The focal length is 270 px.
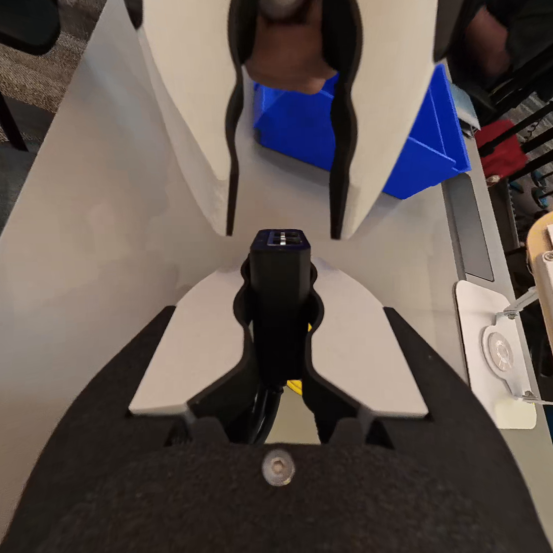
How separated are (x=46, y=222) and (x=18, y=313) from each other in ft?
0.245

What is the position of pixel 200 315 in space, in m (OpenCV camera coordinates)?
(-0.025, 0.013, 0.089)

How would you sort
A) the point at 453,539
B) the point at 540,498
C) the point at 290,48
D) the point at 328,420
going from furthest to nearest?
the point at 540,498
the point at 290,48
the point at 328,420
the point at 453,539

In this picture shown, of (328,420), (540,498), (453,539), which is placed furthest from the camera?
(540,498)

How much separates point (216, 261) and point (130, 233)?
0.081m

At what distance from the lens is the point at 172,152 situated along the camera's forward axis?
0.957ft

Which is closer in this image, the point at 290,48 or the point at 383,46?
the point at 383,46

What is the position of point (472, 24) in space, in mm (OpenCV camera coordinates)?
(594, -766, 826)

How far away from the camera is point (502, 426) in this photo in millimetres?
393

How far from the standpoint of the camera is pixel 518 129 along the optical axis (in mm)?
900

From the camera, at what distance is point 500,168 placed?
6.881 ft

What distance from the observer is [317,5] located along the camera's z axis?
107 mm

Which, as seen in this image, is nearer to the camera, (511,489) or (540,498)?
(511,489)

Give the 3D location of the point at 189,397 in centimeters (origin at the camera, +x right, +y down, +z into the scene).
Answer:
(-2.1, 2.9, 6.4)

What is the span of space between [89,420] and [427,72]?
4.88 inches

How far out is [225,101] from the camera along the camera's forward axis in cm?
7.3

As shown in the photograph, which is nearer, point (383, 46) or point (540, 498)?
point (383, 46)

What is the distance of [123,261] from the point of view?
0.782 feet

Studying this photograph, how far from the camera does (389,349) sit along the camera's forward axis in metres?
0.076

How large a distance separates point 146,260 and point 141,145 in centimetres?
12.4

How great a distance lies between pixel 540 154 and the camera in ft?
9.293

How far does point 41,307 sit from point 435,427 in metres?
0.256
